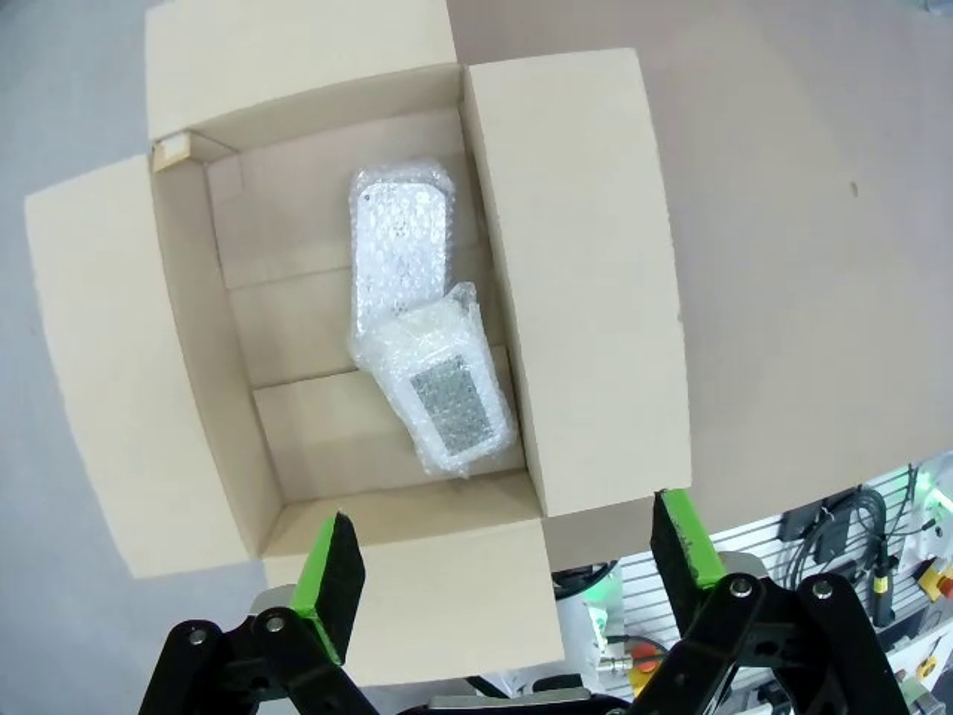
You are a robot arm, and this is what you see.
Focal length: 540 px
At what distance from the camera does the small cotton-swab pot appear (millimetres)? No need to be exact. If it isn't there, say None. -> None
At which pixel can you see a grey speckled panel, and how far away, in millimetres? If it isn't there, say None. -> x=444, y=393, 401 mm
